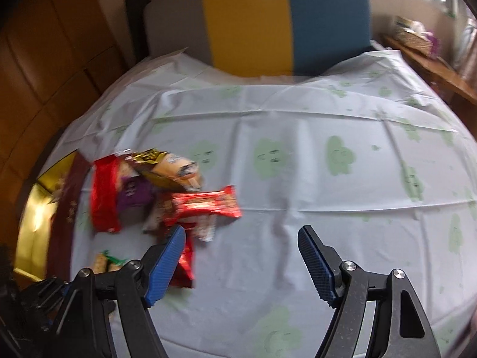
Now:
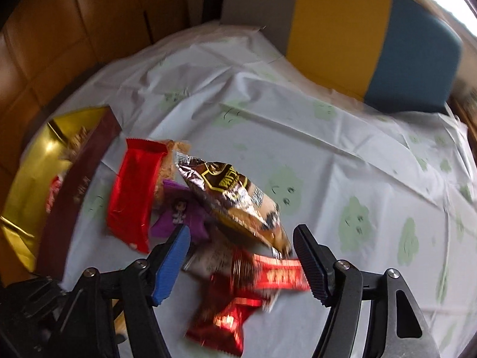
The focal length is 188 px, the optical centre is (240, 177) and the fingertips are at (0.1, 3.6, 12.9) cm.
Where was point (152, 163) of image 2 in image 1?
[110, 169]
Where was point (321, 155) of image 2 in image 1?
[230, 122]
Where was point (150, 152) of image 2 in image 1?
[109, 163]
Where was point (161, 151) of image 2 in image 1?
[115, 159]
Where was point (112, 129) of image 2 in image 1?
[84, 165]
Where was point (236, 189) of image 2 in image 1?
[158, 158]
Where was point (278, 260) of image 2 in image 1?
[197, 193]
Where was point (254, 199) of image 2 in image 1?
[170, 161]
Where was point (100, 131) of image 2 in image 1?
[76, 170]
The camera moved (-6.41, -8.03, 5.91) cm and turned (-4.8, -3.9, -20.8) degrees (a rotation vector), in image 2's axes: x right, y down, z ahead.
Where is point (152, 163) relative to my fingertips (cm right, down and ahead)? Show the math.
Same point in image 1: (110, 169)
Lens distortion: too large to triangulate
Depth by eye ≈ 17.3 cm
Right of the camera ≈ -8.8 cm
Down from the camera ≈ -1.4 cm
From the fingertips = (right, down, depth) - fingertips = (-8.8, -1.4, 17.3) - (0.1, 3.6, 12.9) = (-8.9, -5.0, 4.4) cm
Between the fingers? no
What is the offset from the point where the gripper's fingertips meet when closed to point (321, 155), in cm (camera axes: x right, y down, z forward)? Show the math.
Same point in image 1: (230, 122)
Lens distortion: too large to triangulate
Depth by eye ≈ 22.1 cm
Right of the camera ≈ 10.2 cm
Down from the camera ≈ -2.7 cm
From the fingertips = (right, down, depth) - fingertips = (10.2, -2.7, 22.1) - (0.1, 3.6, 12.9) = (10.1, -6.3, 9.2) cm
Between the fingers? no
